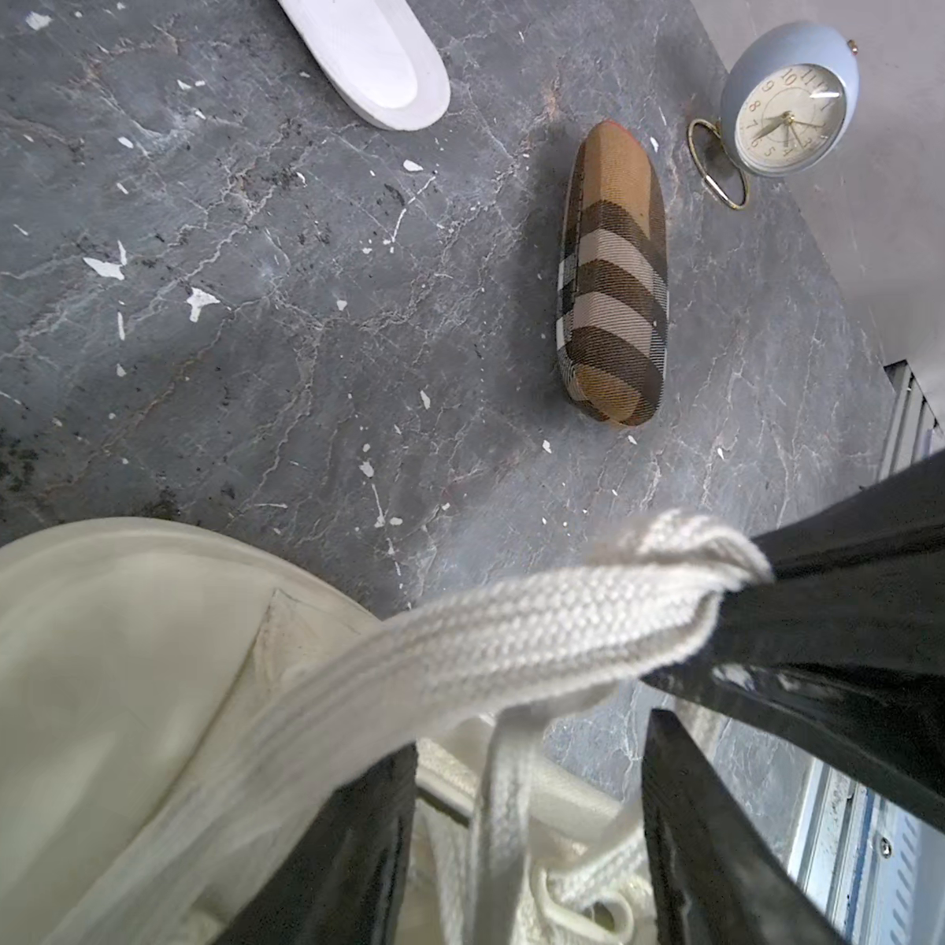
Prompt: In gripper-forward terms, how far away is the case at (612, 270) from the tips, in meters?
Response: 0.188 m

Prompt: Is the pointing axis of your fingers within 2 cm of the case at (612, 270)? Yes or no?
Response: no

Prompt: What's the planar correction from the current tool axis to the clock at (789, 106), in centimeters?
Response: right by 17.7 cm, then up by 12.1 cm

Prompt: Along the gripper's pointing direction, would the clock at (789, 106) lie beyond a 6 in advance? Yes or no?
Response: yes

